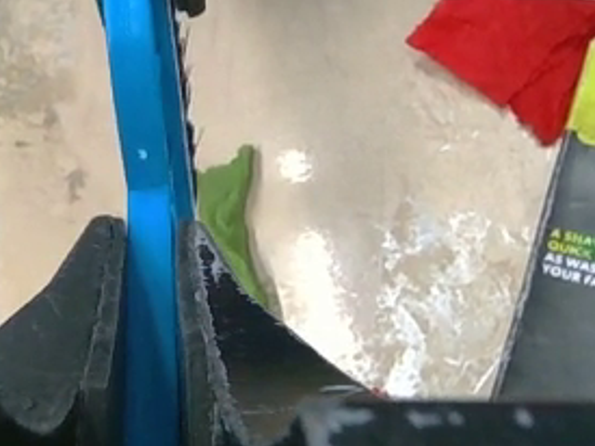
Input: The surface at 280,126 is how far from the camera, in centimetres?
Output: The surface at 280,126 sits about 49.0 centimetres away.
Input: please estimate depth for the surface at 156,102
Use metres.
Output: Approximately 0.134 metres.
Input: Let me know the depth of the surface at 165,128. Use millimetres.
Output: 137 millimetres or so.
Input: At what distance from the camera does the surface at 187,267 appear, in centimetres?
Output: 11.7 centimetres, roughly.
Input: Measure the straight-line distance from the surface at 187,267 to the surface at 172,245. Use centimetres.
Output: 1.6 centimetres
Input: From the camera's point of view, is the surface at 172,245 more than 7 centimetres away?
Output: Yep.
